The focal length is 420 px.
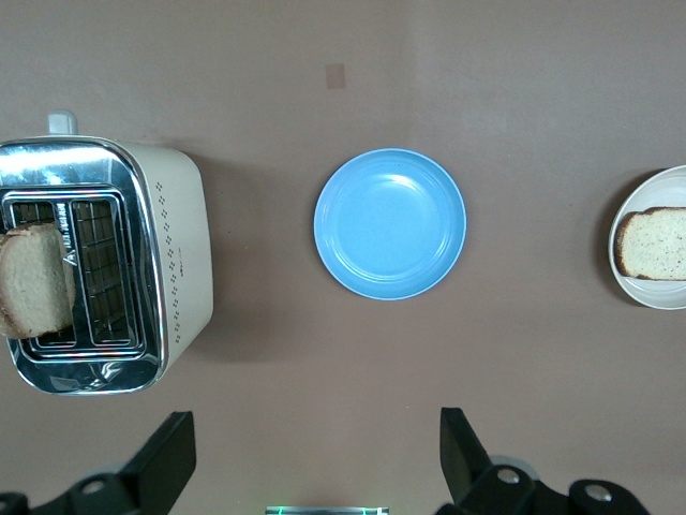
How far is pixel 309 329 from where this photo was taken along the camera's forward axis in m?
0.593

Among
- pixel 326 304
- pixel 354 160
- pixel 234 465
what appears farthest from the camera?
pixel 234 465

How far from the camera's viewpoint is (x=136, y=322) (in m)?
0.400

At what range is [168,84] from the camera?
1.706ft

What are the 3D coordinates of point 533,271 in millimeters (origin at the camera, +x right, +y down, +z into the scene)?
(263, 14, 583)

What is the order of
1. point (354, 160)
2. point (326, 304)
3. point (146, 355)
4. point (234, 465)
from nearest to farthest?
point (146, 355) < point (354, 160) < point (326, 304) < point (234, 465)

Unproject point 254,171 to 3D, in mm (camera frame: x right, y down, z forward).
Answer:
(-121, -119, 545)

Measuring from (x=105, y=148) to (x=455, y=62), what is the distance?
41.4 cm

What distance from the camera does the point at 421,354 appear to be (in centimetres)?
60.5

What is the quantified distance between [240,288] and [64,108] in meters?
0.317

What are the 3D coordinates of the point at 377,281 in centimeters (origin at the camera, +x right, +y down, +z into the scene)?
(4.3, 2.7, 56.9)

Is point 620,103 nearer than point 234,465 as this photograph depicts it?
Yes

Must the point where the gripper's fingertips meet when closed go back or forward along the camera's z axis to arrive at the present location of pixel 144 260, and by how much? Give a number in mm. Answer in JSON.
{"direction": "forward", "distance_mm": 222}

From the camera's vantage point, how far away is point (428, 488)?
655mm

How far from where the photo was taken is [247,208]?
555 millimetres

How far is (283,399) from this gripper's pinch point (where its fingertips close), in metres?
0.480

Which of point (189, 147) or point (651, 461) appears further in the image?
point (651, 461)

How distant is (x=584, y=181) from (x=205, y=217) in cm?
50.6

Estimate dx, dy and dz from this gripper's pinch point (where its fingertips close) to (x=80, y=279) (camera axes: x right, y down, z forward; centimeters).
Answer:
(-23.9, -4.6, 22.2)

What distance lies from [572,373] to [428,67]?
0.486 metres

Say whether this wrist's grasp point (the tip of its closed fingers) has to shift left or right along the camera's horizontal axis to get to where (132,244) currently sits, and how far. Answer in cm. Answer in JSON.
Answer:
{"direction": "left", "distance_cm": 18.8}

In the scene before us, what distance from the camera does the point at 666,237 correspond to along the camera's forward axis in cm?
55.9

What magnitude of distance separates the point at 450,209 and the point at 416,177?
0.062 m

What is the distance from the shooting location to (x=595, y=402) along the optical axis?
629 mm

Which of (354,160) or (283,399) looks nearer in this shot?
(354,160)

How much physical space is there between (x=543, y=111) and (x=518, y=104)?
0.036 metres

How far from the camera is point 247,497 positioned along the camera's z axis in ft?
2.136
